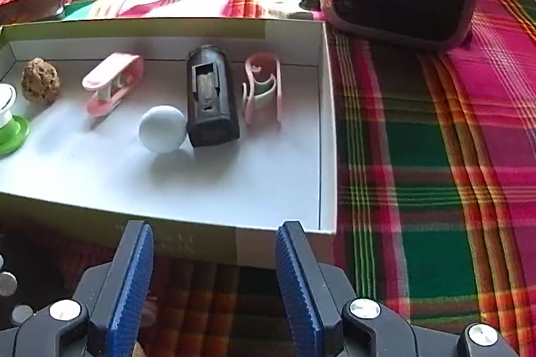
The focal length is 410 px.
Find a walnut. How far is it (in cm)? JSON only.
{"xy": [39, 85], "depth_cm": 24.1}
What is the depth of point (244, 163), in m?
0.21
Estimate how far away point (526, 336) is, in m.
0.12
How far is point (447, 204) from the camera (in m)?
0.18
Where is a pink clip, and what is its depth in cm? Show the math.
Position in the image: (120, 71)
Endpoints: (86, 105), (136, 55)
Apparent size = √((136 - 86)² + (105 - 55)²) = 71 px
True size ≈ 4.4 cm
Distance = focal length · true size / apparent size = 410 · 4.4 / 71 = 25.4 cm
